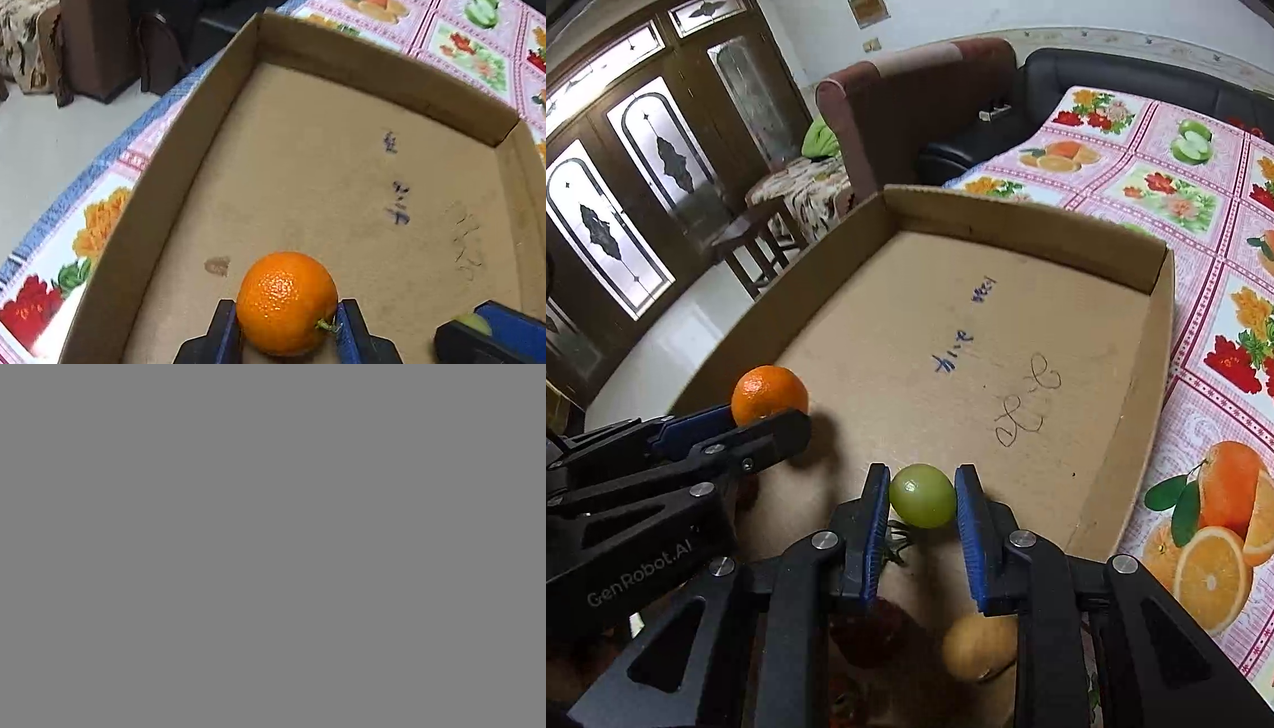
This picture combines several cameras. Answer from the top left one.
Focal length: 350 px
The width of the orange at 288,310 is 0.032 m.
